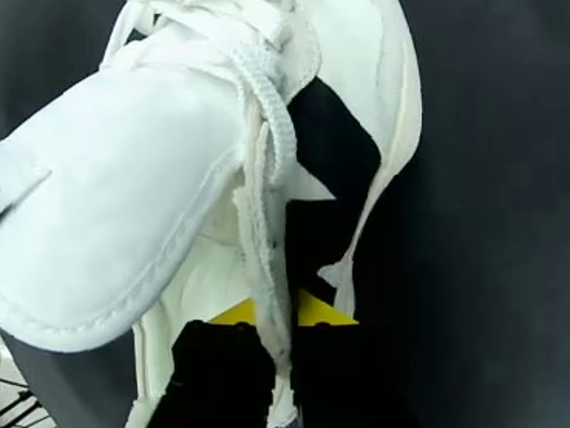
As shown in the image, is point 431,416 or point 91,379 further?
point 91,379

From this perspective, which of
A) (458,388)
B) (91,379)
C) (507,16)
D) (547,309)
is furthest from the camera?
(91,379)

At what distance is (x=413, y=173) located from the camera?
18.4cm

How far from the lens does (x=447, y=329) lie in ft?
0.651

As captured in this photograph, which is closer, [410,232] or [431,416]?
[410,232]

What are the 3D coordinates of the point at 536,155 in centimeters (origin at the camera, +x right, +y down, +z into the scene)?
(16.9, -3.3, 16.7)

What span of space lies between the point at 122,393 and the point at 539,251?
1.256ft

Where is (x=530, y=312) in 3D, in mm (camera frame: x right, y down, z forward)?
(184, 82, 187)

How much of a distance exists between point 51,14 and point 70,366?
364 mm

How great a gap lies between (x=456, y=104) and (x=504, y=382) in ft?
0.748

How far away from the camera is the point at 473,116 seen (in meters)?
0.171

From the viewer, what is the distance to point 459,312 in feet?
0.640

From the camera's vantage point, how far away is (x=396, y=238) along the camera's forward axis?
0.633 feet

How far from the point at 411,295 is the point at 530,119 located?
143mm

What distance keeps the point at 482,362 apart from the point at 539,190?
135 millimetres

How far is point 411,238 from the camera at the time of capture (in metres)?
0.192

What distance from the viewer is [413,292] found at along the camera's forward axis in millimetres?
198

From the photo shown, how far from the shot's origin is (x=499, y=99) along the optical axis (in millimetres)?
165

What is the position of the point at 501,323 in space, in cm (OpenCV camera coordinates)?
(15.8, 8.7, 19.2)

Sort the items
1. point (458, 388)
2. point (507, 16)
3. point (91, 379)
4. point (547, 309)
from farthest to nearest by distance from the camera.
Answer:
point (91, 379) > point (458, 388) > point (547, 309) > point (507, 16)

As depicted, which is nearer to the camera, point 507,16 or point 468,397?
point 507,16

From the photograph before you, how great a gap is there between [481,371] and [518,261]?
94mm

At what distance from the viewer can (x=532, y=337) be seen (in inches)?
7.46
